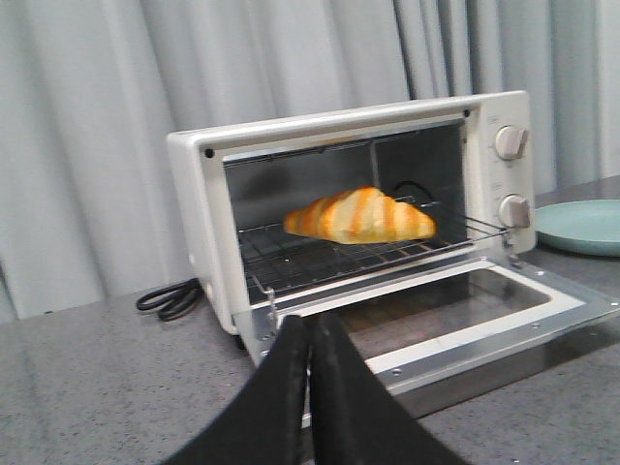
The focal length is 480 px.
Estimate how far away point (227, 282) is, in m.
0.42
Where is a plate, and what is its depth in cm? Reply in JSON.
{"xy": [584, 227], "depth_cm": 66.2}
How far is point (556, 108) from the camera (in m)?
0.93
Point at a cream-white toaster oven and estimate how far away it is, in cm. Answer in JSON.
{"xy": [431, 309], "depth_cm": 48.5}
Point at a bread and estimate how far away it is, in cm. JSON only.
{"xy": [360, 215], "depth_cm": 46.1}
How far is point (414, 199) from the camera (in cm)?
61.8
